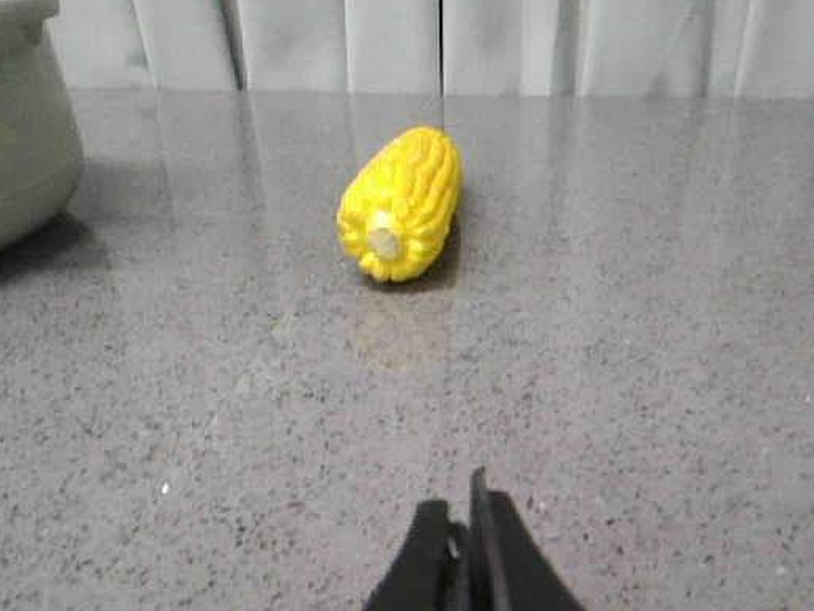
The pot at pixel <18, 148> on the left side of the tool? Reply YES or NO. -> YES
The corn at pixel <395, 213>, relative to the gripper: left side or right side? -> Left
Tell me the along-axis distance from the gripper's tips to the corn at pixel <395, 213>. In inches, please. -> 9.6 in
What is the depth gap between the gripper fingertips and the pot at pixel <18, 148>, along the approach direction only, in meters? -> 0.274 m
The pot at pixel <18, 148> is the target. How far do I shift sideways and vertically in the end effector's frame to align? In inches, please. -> Left 8.2 in, up 1.1 in
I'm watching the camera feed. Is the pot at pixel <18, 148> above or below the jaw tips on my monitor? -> Above
